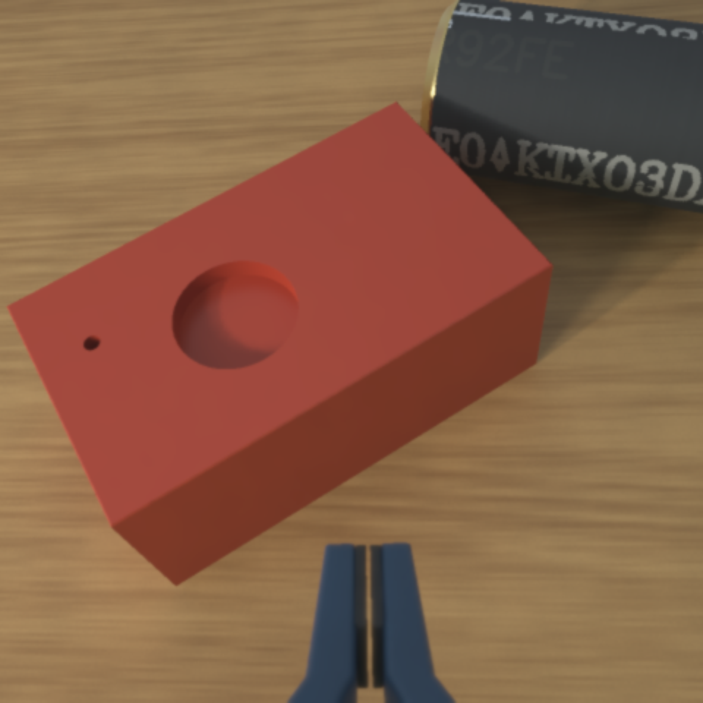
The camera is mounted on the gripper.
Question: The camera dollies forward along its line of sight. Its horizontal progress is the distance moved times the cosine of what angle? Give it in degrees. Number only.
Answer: 59

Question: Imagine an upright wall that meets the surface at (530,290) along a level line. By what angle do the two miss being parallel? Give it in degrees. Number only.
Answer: 0

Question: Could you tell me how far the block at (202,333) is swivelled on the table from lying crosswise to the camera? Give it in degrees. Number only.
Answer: 31

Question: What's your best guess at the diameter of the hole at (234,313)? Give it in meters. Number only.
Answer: 0.039

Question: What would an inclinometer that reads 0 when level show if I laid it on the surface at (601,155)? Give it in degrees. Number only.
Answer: 77

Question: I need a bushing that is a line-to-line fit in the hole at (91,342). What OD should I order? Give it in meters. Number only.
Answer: 0.005

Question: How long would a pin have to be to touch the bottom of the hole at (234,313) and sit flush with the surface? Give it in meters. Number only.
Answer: 0.008

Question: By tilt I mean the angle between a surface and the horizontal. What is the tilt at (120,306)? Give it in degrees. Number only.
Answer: 0

